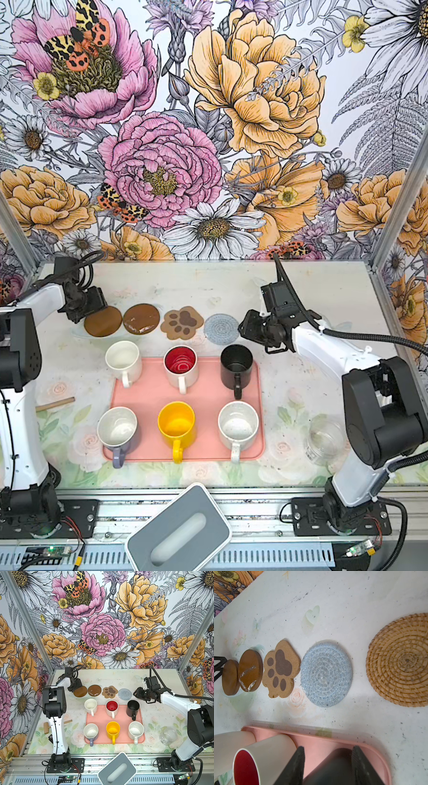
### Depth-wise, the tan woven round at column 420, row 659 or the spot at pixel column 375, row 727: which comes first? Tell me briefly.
The closer one is the tan woven round at column 420, row 659.

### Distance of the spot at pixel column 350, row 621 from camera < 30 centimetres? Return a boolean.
true

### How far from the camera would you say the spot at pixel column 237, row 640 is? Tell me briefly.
The depth is 41.3 centimetres.

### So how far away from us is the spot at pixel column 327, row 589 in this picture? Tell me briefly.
It's roughly 22.7 centimetres from the lens.

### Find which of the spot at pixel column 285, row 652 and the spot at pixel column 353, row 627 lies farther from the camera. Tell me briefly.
That would be the spot at pixel column 285, row 652.

